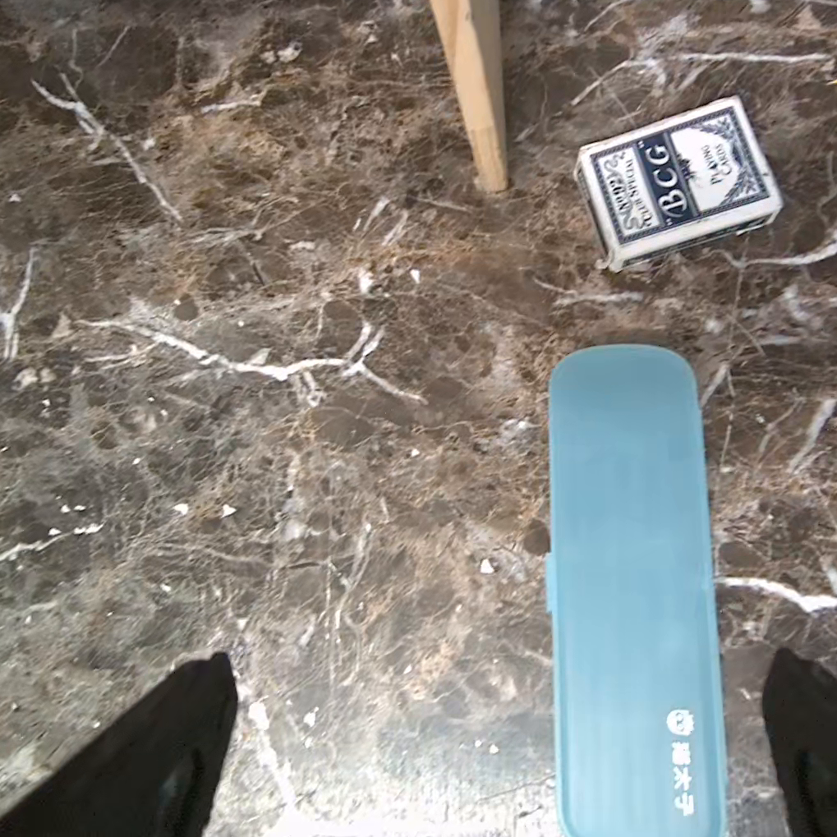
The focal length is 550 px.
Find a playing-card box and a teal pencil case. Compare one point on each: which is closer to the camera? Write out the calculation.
Playing-card box: at (678, 180), depth: about 29.4 cm
Teal pencil case: at (632, 586), depth: about 26.0 cm
Compare the depths: 26.0 < 29.4
Answer: teal pencil case
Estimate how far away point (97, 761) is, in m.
0.069
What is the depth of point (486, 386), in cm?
30.6
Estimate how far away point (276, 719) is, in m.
0.284
